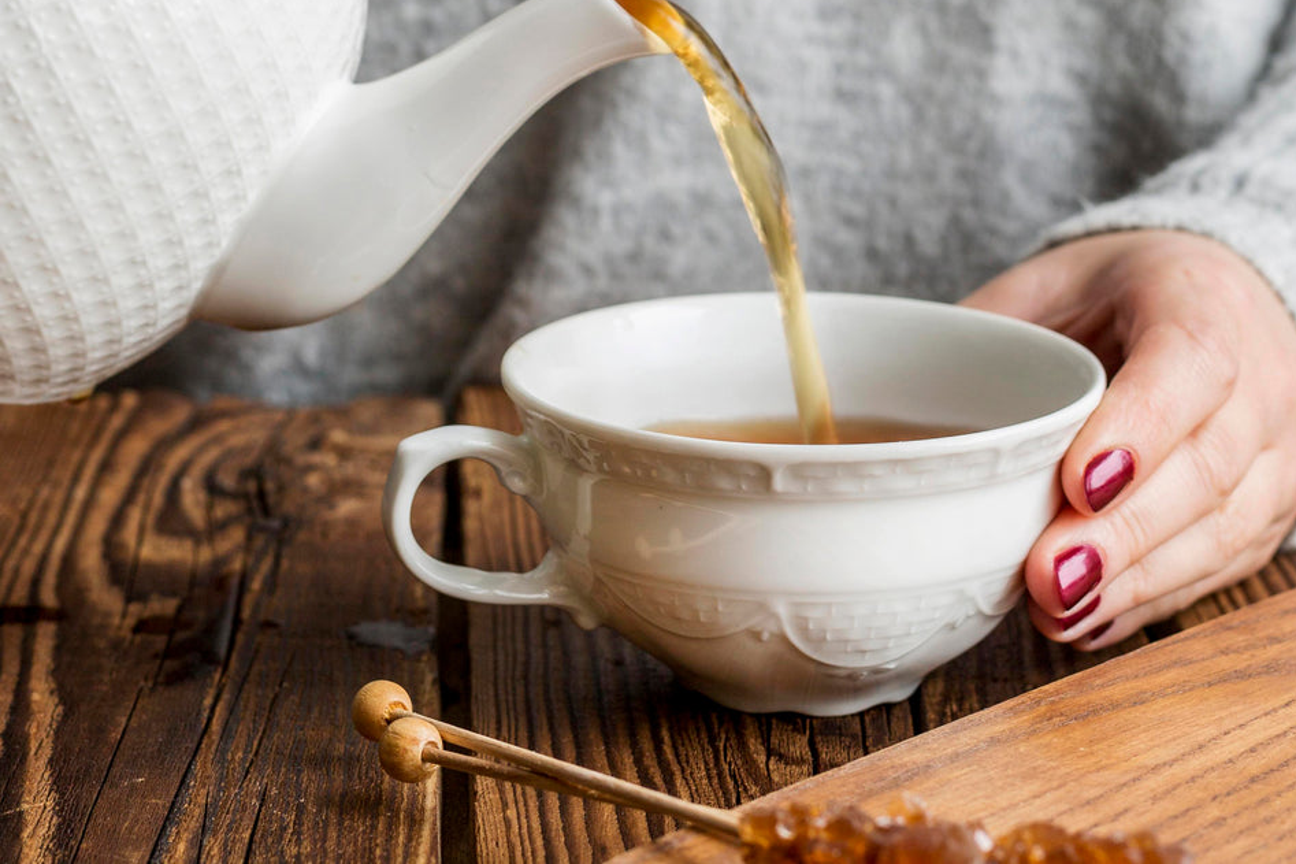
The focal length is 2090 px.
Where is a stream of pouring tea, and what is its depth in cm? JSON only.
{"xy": [752, 186], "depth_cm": 41.9}
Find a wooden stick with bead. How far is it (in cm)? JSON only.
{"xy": [520, 764], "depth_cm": 34.4}
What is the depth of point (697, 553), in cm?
35.6
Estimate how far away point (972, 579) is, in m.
0.37
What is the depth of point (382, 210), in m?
0.38
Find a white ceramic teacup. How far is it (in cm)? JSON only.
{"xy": [773, 510], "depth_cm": 35.0}
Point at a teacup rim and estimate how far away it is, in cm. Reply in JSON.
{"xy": [812, 449], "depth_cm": 34.1}
